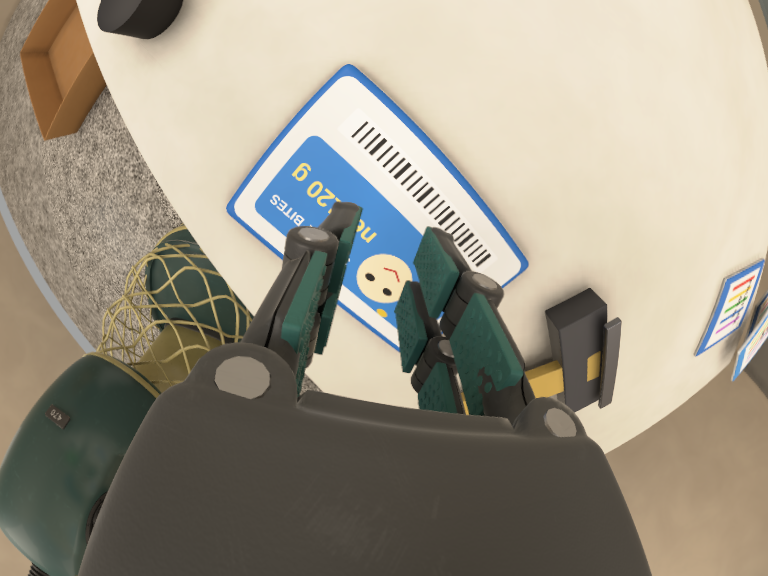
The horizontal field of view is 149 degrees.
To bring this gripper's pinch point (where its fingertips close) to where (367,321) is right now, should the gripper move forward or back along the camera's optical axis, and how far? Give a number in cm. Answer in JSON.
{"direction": "forward", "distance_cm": 13.1}

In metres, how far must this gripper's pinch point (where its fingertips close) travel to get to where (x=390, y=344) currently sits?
0.157

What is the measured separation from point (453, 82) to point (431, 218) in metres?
0.106

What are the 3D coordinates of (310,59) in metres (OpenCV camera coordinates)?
(-0.053, -0.164, 0.163)

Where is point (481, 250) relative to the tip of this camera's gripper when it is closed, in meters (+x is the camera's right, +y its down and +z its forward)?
(0.080, -0.027, 0.098)

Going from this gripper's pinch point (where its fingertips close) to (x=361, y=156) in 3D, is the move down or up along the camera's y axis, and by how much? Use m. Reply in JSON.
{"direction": "up", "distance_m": 0.088}

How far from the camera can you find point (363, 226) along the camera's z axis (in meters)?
0.216

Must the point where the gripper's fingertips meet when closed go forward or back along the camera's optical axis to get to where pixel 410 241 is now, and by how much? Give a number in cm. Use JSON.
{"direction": "forward", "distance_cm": 9.4}

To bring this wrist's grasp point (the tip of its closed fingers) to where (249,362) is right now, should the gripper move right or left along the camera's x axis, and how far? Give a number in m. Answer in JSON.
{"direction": "left", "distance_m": 0.018}

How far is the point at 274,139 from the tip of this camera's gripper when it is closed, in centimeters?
15.0

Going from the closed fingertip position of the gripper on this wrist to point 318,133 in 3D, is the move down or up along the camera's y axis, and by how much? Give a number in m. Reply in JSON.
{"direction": "up", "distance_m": 0.103}

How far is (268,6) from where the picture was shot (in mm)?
136

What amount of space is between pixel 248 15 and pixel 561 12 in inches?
9.68

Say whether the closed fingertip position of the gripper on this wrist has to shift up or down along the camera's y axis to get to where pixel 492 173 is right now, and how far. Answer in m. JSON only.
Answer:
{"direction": "up", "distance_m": 0.086}

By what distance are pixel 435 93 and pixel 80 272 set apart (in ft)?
6.316

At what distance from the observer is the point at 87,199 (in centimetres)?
83.6

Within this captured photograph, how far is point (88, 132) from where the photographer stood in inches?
26.95

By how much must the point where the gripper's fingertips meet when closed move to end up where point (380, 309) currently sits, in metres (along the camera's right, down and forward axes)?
(-0.001, 0.022, 0.125)

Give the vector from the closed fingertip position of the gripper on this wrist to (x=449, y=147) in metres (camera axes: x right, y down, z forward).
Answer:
(0.050, -0.101, 0.070)

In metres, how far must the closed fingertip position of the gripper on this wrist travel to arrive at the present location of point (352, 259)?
0.105
